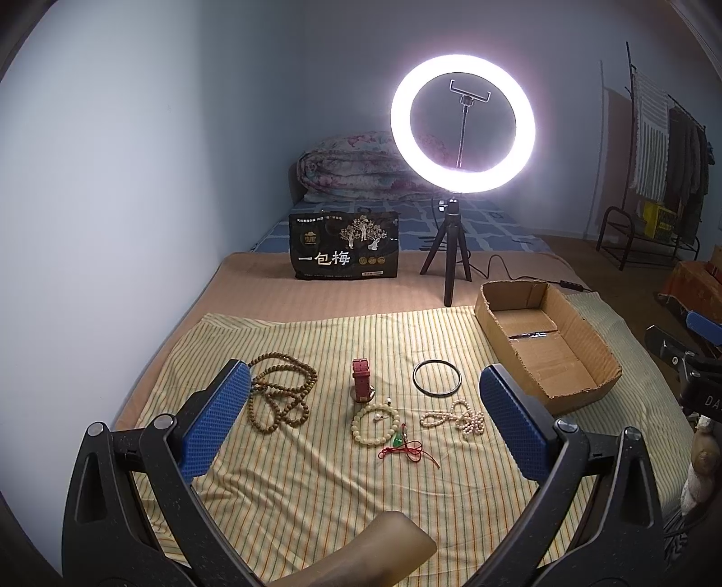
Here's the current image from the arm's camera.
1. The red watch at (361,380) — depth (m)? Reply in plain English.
The red watch at (361,380) has a depth from the camera of 0.319 m.
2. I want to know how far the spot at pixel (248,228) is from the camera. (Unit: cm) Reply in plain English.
The camera is separated from the spot at pixel (248,228) by 82.3 cm.
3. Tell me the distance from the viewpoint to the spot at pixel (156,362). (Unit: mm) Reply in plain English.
The estimated depth of the spot at pixel (156,362) from the camera is 372 mm.
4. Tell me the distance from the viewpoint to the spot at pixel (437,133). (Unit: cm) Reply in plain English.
In this image, the depth of the spot at pixel (437,133) is roughly 146.1 cm.
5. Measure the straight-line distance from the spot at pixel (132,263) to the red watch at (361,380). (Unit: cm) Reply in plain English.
The segment joining the spot at pixel (132,263) and the red watch at (361,380) has a length of 41.9 cm.
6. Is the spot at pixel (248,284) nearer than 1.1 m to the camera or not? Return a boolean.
True
